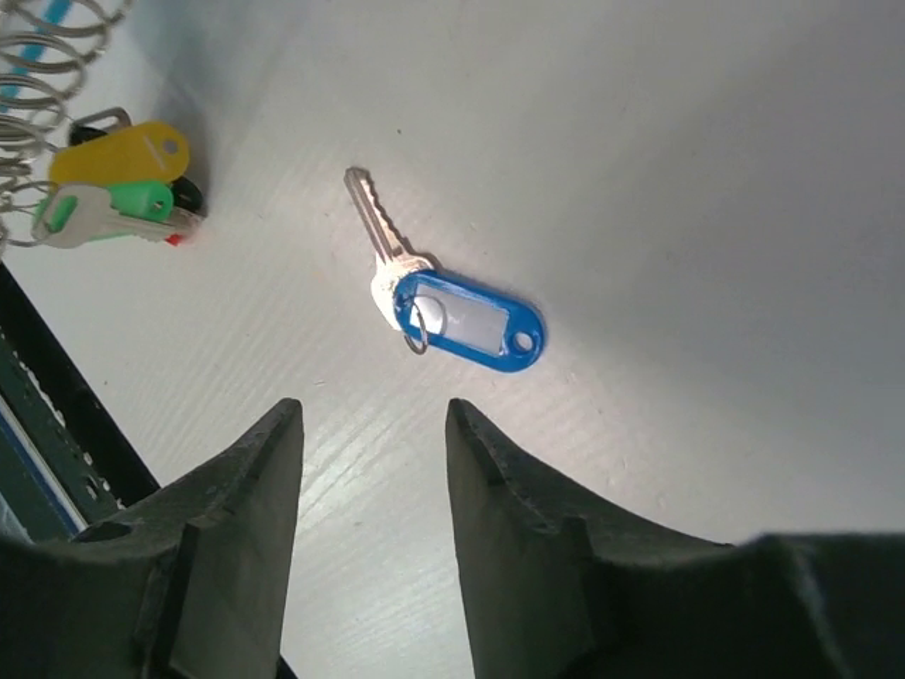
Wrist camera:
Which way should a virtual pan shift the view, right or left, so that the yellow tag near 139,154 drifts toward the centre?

Left

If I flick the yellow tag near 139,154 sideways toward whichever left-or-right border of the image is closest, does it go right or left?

Left

